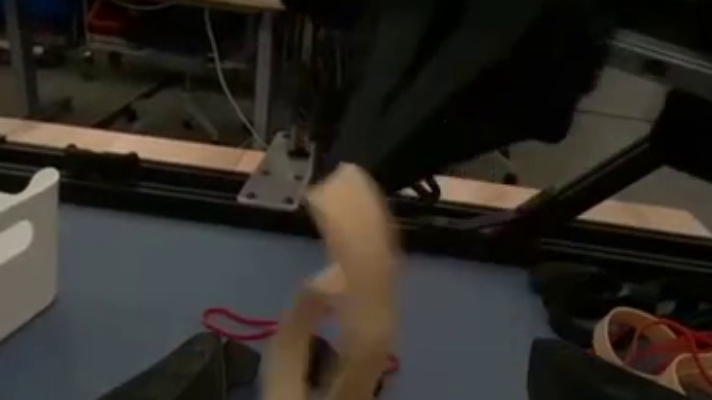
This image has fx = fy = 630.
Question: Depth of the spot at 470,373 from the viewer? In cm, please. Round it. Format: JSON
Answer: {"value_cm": 37}

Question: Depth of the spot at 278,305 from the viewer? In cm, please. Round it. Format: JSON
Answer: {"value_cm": 41}

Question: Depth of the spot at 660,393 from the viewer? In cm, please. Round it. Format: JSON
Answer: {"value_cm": 8}

